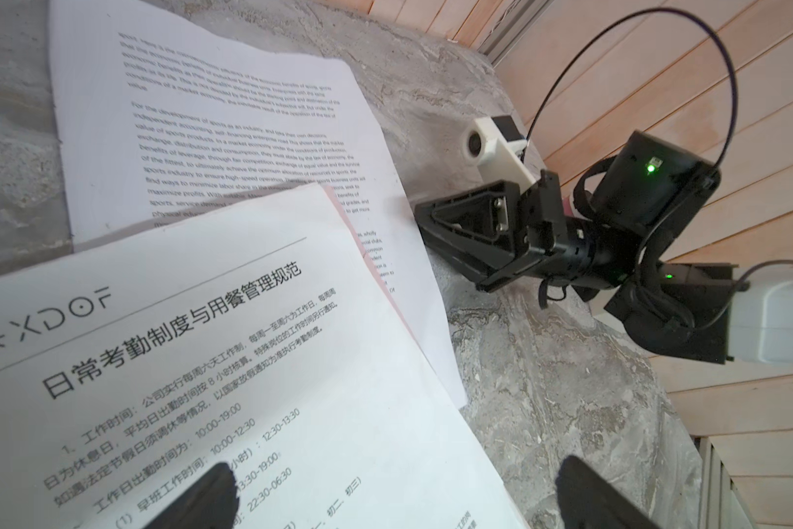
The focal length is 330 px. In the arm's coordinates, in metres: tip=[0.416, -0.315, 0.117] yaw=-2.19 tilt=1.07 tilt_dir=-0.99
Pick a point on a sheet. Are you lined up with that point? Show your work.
Sheet: at (200, 121)
Spot straight below the gripper: (284, 480)
Error right in the picture ≈ -0.084 m
Error up in the picture ≈ 0.192 m
Picture right, in the arm's axes = (cos(yaw), sin(yaw)) = (cos(-2.19), sin(-2.19)) = (-0.580, -0.814)
Picture up, in the arm's axes = (-sin(yaw), cos(yaw)) = (0.814, -0.580)
Move = error right * picture right + error up * picture up = -0.084 * (-0.580, -0.814) + 0.192 * (0.814, -0.580) = (0.205, -0.043) m
Goal = tip + move = (0.416, -0.315) + (0.205, -0.043) = (0.621, -0.358) m
Length of the move = sqrt(0.205^2 + (-0.043)^2) = 0.209 m
Lined up (within 0.02 m)? 0.209 >= 0.02, so no
